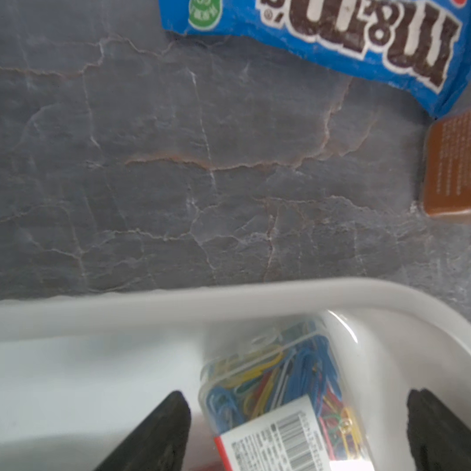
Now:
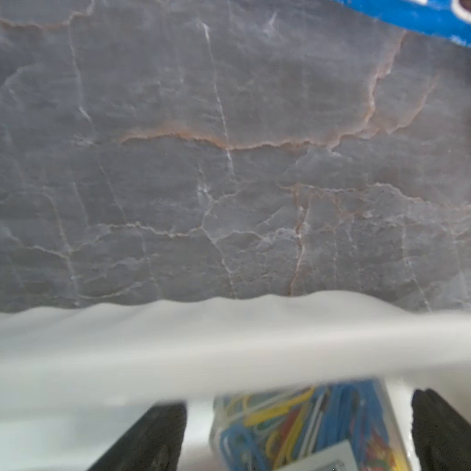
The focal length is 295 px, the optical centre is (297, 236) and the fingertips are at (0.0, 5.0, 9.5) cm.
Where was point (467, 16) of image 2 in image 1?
[395, 68]
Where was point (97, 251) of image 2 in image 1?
[104, 252]
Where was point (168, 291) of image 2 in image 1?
[162, 284]
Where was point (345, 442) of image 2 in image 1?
[305, 396]
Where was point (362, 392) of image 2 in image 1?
[319, 359]
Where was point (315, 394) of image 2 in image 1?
[282, 361]
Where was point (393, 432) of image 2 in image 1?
[345, 390]
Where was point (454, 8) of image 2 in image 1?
[385, 63]
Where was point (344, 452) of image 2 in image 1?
[305, 404]
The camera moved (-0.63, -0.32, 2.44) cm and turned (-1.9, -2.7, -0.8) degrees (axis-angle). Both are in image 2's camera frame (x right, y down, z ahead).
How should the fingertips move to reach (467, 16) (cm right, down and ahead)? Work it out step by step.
In image 1: (395, 68)
Lens distortion: small
Corrected for the turn = (395, 68) rotated by (1.9, 2.7, 0.8) degrees = (415, 53)
Disparity in x = 415 - 467 = -52 px
Pixels from centre = 415 - 297 = 118 px
Depth = (focal length * move right - pixels from centre * move ahead) / disparity = (295 * (-0.63) - 118 * 2.44) / (-52) = (-185.85 - 287.92) / (-52) = -473.77 / (-52) = 9.1 cm
Right of the camera: about 5.3 cm
Down from the camera: about -6.4 cm
Offset = (right, down, depth) - fingertips = (5.3, -6.4, 9.1) - (0.0, 5.0, 9.5) = (5.3, -11.4, -0.4) cm
Between the fingers? no
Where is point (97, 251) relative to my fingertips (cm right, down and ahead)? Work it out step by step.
In image 1: (104, 252)
Lens distortion: small
Corrected for the turn = (104, 252) rotated by (1.9, 2.7, 0.8) degrees = (123, 239)
Disparity in x = 123 - 97 = 26 px
Pixels from centre = 123 - 297 = -174 px
Depth = (focal length * move right - pixels from centre * move ahead) / disparity = (295 * (-0.63) - (-174) * 2.44) / 26 = (-185.85 - (-424.56)) / 26 = 238.71 / 26 = 9.2 cm
Right of the camera = (x - centre x) * depth / focal length = (97 - 297) * 9.2 / 295 = -6.2 cm
Down from the camera = (y - centre y) * depth / focal length = (251 - 236) * 9.2 / 295 = 0.5 cm
Offset = (right, down, depth) - fingertips = (-6.2, 0.5, 9.2) - (0.0, 5.0, 9.5) = (-6.2, -4.5, -0.3) cm
Between the fingers? no
